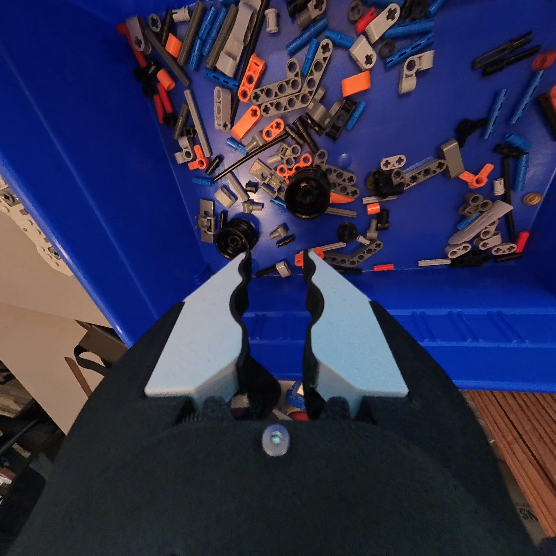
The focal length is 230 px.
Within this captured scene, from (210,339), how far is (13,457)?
2.657 m

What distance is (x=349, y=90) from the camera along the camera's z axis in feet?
0.447

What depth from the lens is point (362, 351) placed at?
73 mm

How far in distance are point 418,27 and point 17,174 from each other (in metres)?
0.200

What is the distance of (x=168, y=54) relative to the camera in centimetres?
14.0

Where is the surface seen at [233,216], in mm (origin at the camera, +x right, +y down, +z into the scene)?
(-37, -52, 197)

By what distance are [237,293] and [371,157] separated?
0.134 meters

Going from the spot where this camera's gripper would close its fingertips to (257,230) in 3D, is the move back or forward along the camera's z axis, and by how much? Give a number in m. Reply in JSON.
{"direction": "forward", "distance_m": 0.049}

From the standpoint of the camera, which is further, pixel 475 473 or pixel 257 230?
pixel 257 230

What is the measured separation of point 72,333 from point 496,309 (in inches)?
20.72

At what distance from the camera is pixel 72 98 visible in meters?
0.115

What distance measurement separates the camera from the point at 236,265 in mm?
117

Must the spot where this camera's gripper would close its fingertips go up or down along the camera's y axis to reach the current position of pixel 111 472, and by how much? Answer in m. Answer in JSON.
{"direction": "down", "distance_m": 0.053}

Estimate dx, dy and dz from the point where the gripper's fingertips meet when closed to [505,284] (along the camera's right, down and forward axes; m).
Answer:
(0.166, 0.020, 0.019)

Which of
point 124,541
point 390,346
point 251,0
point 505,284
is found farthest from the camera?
point 505,284

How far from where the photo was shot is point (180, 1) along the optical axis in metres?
0.126

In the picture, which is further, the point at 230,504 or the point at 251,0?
the point at 251,0

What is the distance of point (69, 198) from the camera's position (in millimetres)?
114

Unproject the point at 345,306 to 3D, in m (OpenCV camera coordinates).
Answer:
(0.026, 0.011, 0.090)

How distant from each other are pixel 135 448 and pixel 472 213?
0.217 m

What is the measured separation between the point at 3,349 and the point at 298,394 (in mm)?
559

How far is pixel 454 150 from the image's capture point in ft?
0.474

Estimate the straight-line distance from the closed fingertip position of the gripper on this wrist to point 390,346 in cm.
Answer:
9.3

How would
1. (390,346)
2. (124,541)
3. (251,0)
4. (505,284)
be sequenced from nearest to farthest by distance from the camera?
(124,541) → (390,346) → (251,0) → (505,284)

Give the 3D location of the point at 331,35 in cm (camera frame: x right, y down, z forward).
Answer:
(2.9, -13.0, 12.5)

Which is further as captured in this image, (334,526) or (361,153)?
(361,153)

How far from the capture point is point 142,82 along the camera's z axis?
14.7 centimetres
